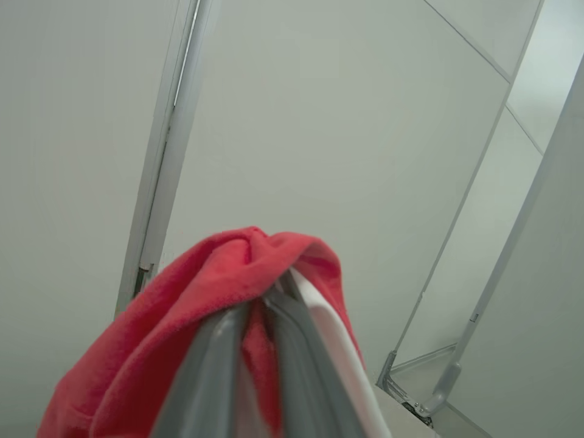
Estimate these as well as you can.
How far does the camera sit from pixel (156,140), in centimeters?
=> About 54.0 centimeters
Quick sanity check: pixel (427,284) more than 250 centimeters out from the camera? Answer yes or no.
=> No
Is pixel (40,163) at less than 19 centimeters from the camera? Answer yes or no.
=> No
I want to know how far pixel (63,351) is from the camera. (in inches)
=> About 20.8 inches
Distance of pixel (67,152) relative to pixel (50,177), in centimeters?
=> About 4.9 centimeters
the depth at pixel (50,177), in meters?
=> About 0.448 meters
